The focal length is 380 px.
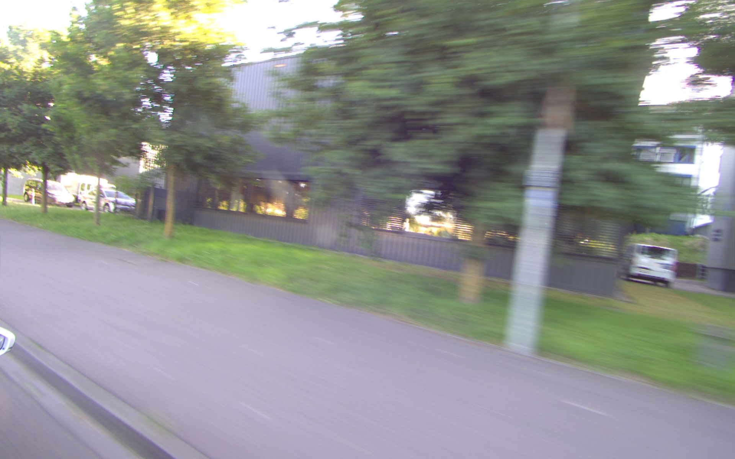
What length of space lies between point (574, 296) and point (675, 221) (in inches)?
214

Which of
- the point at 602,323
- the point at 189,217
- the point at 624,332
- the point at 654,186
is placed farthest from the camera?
the point at 189,217

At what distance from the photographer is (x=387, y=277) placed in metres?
9.00

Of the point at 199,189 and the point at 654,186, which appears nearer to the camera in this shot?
the point at 654,186

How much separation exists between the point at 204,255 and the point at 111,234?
503cm

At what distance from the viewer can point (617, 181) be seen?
5.92 metres

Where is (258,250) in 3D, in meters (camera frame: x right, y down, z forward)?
(-3.47, 0.31, 11.89)

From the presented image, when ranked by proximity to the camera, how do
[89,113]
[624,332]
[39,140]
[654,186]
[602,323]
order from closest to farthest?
[654,186], [624,332], [602,323], [89,113], [39,140]

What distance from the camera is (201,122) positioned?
10593 mm

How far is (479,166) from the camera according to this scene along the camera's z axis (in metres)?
5.59

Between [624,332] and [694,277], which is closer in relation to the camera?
[624,332]

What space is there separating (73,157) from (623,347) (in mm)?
16908

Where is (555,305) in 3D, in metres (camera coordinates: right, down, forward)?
(3.82, 1.29, 7.75)

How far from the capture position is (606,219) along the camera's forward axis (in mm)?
7683

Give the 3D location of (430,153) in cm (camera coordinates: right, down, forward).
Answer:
(78, -106, 482)

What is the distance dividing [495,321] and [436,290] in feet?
7.49

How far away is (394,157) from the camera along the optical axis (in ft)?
15.5

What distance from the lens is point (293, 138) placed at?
716cm

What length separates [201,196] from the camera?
19692 mm

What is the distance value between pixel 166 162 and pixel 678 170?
11063mm

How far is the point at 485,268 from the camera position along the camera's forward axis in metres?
11.9

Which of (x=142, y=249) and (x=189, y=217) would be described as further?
(x=189, y=217)

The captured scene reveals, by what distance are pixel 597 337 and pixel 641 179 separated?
2.38 meters
